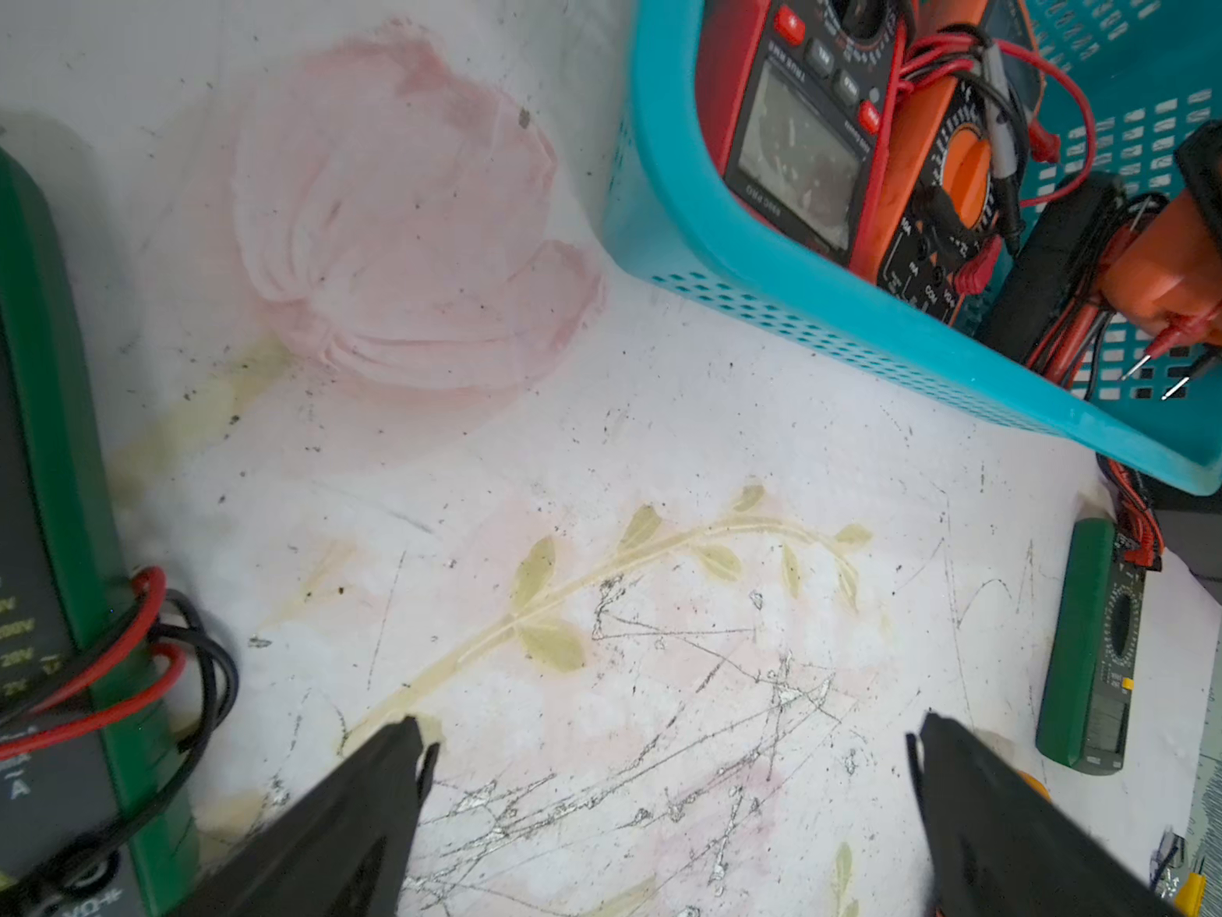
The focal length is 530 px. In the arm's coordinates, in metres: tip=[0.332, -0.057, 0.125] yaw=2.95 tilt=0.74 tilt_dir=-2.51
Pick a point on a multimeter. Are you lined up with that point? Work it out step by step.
Multimeter: pixel (1148, 271)
Spot straight below the gripper: (512, 622)
Error right in the picture ~ 0.240 m
Error up in the picture ~ 0.128 m
Picture right, in the arm's axes = (cos(yaw), sin(yaw)) = (cos(2.95), sin(2.95)) = (-0.982, 0.190)
Picture up, in the arm's axes = (-sin(yaw), cos(yaw)) = (-0.190, -0.982)
Move = error right * picture right + error up * picture up = 0.240 * (-0.982, 0.190) + 0.128 * (-0.190, -0.982) = (-0.260, -0.080) m
Goal = tip + move = (0.332, -0.057) + (-0.260, -0.080) = (0.072, -0.137) m
Distance to move = sqrt((-0.260)**2 + (-0.080)**2) = 0.272 m
Lined up (within 0.02 m)? 0.272 >= 0.02, so no
